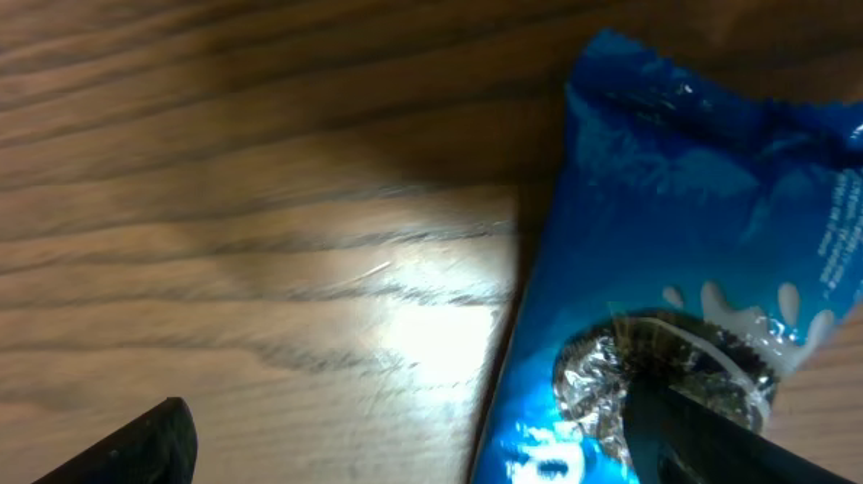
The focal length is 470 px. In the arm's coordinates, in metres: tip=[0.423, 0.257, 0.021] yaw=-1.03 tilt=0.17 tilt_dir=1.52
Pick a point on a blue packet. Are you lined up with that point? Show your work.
Blue packet: pixel (699, 270)
Where the gripper would land: (413, 354)
Error right in the image: about 0.052 m
Error up in the image: about 0.035 m
Image right, in the arm's axes = (cos(yaw), sin(yaw)) = (cos(-1.03), sin(-1.03)) = (0.515, -0.857)
Image up, in the arm's axes = (-sin(yaw), cos(yaw)) = (0.857, 0.515)
Move = error right * image right + error up * image up = 0.052 * (0.515, -0.857) + 0.035 * (0.857, 0.515) = (0.057, -0.027) m
Goal = tip + move = (0.423, 0.257) + (0.057, -0.027) = (0.480, 0.230) m
Length of the move = sqrt(0.057^2 + (-0.027)^2) = 0.063 m
Lined up (within 0.02 m)? 0.063 >= 0.02, so no
